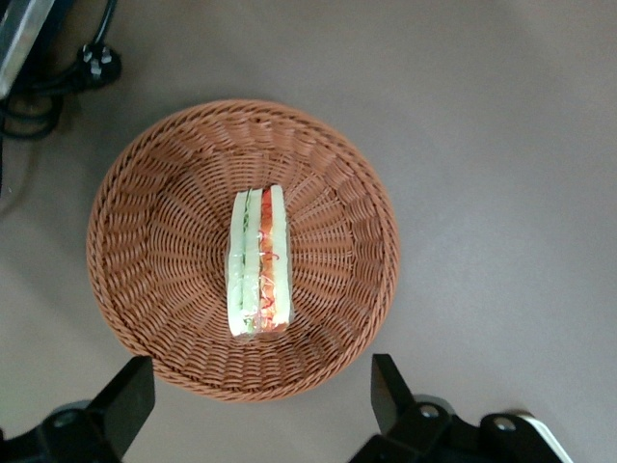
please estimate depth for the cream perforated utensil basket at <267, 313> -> not visible
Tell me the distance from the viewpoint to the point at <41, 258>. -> around 0.405 metres
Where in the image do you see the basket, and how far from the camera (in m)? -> <146, 290>, 0.391 metres
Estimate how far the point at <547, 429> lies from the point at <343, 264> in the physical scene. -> around 0.322 metres
